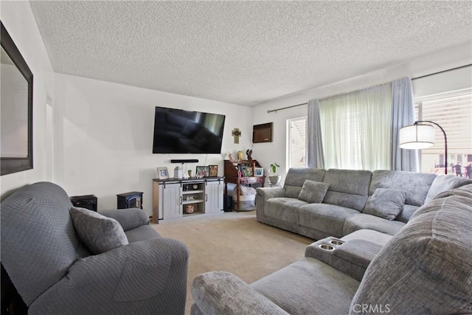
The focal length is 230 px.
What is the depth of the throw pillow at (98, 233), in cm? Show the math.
Endpoints: (80, 207), (96, 254)
True size ≈ 30.4 cm
Apparent size = √((96 − 80)² + (254 − 207)²) = 50 px
Distance = focal length × true size / apparent size = 230 × 30.4 / 50 = 139.8 cm
